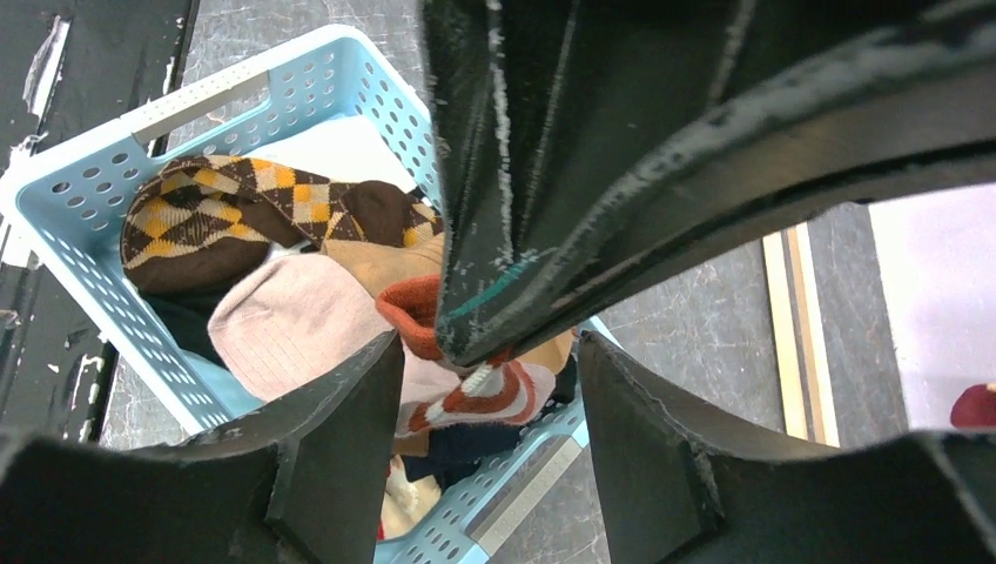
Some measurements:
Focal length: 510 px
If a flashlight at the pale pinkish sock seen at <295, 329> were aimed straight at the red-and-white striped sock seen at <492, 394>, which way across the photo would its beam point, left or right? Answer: Right
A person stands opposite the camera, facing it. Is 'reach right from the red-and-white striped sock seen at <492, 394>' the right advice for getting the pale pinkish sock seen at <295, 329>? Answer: Yes
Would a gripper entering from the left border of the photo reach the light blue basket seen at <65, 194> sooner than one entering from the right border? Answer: Yes
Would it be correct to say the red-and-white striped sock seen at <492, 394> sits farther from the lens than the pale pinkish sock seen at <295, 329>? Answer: No
